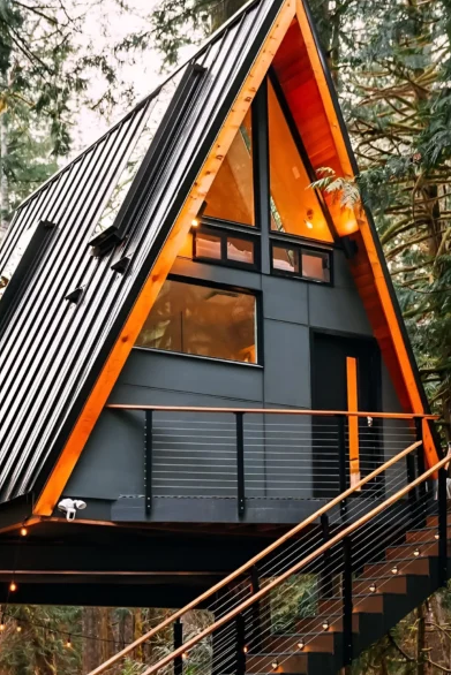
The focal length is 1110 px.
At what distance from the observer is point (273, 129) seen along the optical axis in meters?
13.9

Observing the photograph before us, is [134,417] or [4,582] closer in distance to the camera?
[134,417]

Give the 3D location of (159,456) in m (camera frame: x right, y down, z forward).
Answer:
(-0.69, 1.25, 11.54)

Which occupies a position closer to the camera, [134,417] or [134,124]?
[134,417]

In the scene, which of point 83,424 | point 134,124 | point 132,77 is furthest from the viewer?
point 132,77

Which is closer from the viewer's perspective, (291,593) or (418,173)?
(418,173)

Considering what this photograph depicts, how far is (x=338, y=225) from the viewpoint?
45.3 ft

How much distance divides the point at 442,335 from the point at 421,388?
8.16 ft

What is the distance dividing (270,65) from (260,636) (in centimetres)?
660

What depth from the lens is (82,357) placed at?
1139 cm

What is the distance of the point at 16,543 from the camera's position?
12024 millimetres

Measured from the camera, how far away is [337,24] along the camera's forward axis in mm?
15608

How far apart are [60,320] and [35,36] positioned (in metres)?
3.41

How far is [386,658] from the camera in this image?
2003 cm

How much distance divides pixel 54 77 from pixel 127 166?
4.53ft

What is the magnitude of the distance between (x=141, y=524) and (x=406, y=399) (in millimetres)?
3987

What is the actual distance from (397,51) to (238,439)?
6.56 meters

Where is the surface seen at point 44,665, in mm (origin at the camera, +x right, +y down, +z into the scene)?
(-4354, 7880, 26068)

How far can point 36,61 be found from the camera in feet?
41.5

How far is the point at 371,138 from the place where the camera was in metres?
16.6

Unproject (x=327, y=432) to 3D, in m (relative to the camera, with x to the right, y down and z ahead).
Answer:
(1.19, 1.12, 12.99)

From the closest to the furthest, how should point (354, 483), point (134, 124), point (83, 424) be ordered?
point (83, 424) < point (354, 483) < point (134, 124)

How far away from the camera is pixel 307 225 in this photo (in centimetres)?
1375
